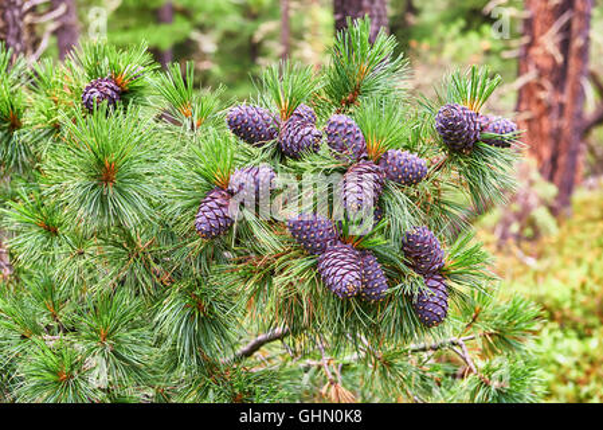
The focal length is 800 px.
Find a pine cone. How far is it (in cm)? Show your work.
Pixel: (341, 270)
Endpoints: (333, 246), (349, 296)
Apparent size = √((349 - 333)² + (296 - 246)²) = 52 px
True size ≈ 6.2 cm
Distance from the camera = focal length · true size / apparent size = 800 · 6.2 / 52 = 95.4 cm
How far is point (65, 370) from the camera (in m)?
1.084
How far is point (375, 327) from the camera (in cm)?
107.7
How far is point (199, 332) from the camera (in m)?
1.119
